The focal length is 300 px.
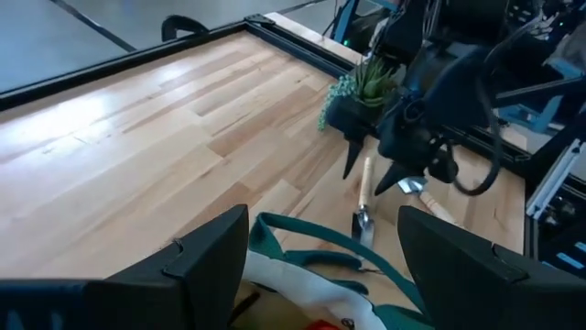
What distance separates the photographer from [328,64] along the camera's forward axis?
73.7 cm

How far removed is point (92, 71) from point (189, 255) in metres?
0.59

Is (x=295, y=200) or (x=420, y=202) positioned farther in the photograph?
(x=420, y=202)

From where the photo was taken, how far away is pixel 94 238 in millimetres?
336

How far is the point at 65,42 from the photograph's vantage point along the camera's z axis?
2236 mm

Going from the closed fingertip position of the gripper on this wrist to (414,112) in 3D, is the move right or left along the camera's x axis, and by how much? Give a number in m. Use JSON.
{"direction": "right", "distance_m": 0.114}

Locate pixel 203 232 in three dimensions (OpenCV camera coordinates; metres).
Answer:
(-0.025, 0.017, 0.080)

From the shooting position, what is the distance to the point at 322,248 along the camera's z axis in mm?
395

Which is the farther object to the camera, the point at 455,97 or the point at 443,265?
the point at 455,97

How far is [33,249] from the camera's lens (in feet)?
1.03

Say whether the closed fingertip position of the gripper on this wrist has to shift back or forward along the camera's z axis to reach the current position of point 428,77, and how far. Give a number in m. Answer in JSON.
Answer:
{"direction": "forward", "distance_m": 0.190}

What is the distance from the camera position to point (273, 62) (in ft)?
2.34

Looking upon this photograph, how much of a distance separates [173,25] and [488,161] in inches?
30.04

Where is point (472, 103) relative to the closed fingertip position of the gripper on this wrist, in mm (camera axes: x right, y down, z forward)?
(165, -82, 179)

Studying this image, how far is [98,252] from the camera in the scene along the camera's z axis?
32.7 centimetres

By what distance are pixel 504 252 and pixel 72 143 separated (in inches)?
19.95

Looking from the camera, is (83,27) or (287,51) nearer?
(287,51)

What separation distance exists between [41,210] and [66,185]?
39 mm

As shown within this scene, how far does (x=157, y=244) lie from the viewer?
348mm

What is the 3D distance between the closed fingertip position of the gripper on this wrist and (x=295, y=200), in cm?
33.2

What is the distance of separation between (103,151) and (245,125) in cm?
22.3

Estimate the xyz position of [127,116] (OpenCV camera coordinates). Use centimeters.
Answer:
(-27.0, -8.2, 47.6)

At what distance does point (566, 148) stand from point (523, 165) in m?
0.08

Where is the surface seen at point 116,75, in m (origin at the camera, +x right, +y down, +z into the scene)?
(-0.328, -0.169, 0.541)

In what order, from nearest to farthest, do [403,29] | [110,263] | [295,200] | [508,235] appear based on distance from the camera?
1. [110,263]
2. [295,200]
3. [508,235]
4. [403,29]

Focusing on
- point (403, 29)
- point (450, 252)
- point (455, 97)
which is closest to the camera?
point (450, 252)

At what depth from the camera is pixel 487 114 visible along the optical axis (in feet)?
0.96
